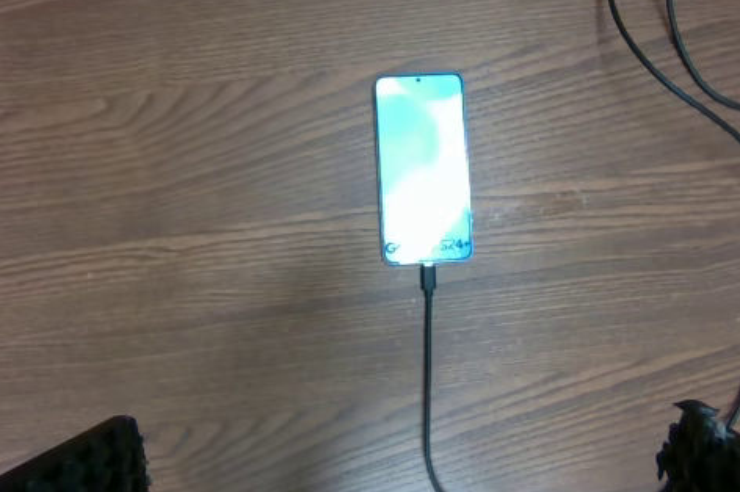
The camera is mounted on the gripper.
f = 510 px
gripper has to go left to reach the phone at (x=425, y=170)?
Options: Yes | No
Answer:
No
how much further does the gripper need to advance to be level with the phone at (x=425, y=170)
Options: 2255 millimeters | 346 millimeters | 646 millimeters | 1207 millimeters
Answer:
346 millimeters
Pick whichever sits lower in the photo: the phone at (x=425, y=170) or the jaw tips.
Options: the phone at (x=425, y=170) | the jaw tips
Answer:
the jaw tips
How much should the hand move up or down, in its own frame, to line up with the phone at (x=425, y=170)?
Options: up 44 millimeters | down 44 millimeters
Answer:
down 44 millimeters
